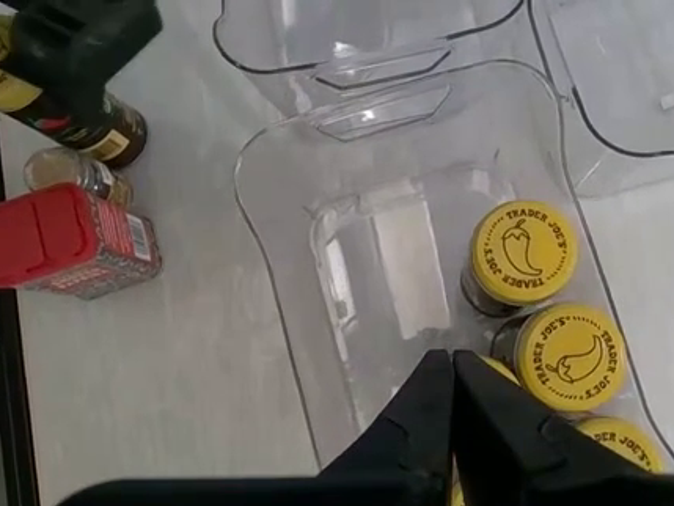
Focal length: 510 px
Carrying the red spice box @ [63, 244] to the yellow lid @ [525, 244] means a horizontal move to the right in the frame.
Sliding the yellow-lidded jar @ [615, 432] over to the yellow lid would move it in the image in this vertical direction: up.
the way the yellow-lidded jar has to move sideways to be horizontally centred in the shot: left.
